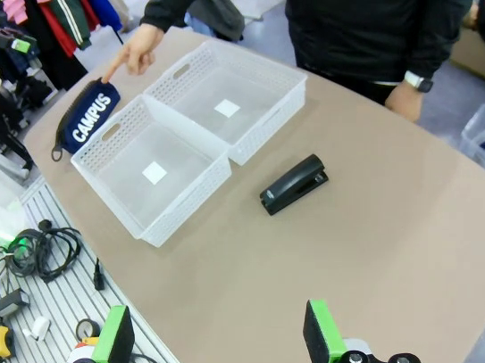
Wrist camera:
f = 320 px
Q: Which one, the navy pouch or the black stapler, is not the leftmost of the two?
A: the black stapler
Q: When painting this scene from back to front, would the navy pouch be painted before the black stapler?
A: yes
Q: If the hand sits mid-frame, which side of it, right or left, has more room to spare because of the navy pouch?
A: right
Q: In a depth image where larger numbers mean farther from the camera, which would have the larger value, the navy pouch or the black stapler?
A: the navy pouch
